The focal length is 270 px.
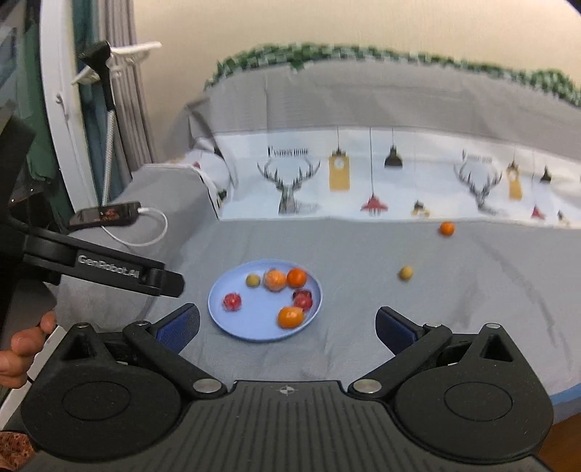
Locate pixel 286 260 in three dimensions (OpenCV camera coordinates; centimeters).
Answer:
(-0.4, 3.5, 58.6)

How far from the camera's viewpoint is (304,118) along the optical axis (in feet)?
2.52

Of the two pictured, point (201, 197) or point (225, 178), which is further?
point (225, 178)

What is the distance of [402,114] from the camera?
699 mm

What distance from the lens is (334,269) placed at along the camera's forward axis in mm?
546

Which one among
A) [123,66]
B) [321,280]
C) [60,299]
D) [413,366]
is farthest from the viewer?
[123,66]

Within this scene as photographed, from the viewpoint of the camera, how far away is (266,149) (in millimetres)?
805

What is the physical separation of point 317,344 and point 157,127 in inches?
45.41

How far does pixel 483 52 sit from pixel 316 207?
91.6 centimetres

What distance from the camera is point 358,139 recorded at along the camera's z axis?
0.75m

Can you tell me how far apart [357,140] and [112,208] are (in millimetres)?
675

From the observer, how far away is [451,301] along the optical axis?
1.392 feet

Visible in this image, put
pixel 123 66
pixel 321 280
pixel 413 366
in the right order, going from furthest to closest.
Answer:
pixel 123 66 > pixel 321 280 > pixel 413 366

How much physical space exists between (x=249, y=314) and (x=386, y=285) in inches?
10.18

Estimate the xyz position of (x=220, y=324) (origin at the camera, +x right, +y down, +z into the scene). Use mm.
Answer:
(-110, 131, 416)

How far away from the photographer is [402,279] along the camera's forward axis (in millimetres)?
497

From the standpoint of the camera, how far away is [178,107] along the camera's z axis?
39.05 inches

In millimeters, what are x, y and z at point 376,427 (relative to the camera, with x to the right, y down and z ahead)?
(17, 37, 43)

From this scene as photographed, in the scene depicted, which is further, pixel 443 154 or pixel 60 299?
pixel 443 154

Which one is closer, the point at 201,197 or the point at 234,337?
the point at 234,337

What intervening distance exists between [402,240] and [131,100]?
1.15 m

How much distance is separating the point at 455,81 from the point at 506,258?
1.849 ft

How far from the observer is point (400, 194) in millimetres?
750
